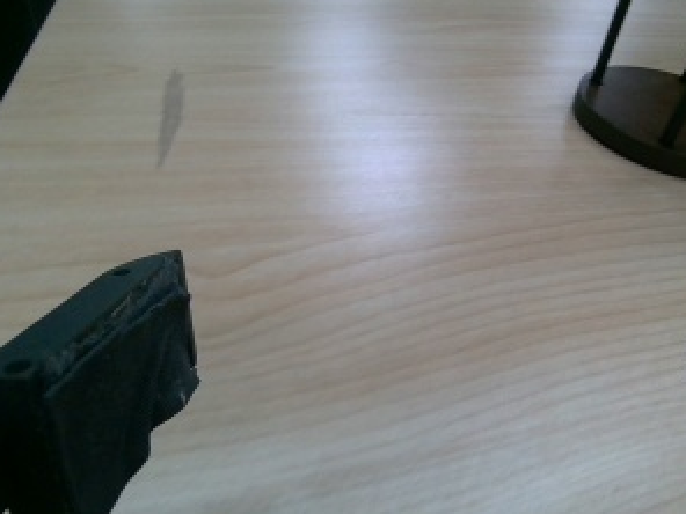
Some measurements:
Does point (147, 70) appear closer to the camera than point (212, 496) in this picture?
nope
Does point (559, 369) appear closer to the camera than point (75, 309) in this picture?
nope
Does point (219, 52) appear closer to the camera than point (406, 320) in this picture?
nope
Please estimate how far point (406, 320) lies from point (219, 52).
about 0.219 meters
